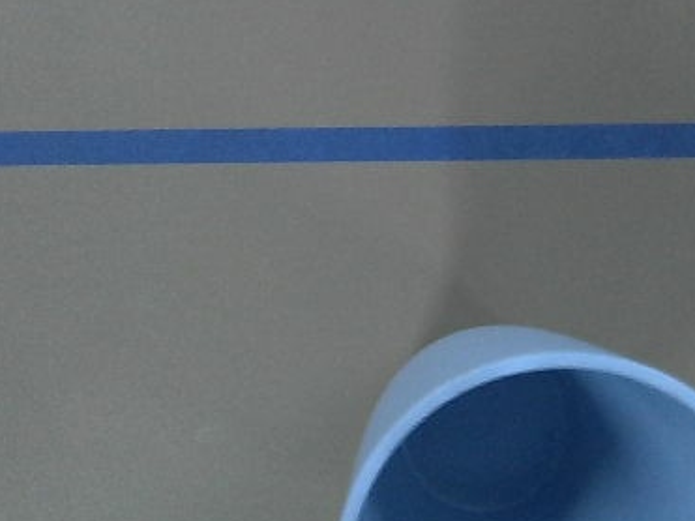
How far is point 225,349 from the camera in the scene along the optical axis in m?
0.26

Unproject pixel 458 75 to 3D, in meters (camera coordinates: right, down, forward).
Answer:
(0.032, -0.053, 0.249)

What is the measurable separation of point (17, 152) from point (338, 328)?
107mm

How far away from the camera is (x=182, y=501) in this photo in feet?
0.86

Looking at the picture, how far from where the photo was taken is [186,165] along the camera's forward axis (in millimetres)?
253

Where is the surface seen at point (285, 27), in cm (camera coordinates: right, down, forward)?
(-1.8, -6.8, 25.0)

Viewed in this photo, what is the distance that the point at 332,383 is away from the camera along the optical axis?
0.26 m

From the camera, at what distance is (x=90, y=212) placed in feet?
0.84

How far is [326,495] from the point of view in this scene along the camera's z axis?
0.850ft

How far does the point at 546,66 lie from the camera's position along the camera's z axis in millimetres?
248

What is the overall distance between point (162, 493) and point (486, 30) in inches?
6.51

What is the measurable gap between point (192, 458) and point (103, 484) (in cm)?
2.7

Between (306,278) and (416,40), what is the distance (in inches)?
2.99

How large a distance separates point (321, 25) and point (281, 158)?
4.0cm

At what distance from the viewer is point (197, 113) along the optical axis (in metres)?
0.25

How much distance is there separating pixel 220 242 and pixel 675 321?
13.4 cm

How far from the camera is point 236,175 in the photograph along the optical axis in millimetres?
253

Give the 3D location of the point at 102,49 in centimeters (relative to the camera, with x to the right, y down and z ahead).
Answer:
(-7.2, -6.2, 25.3)
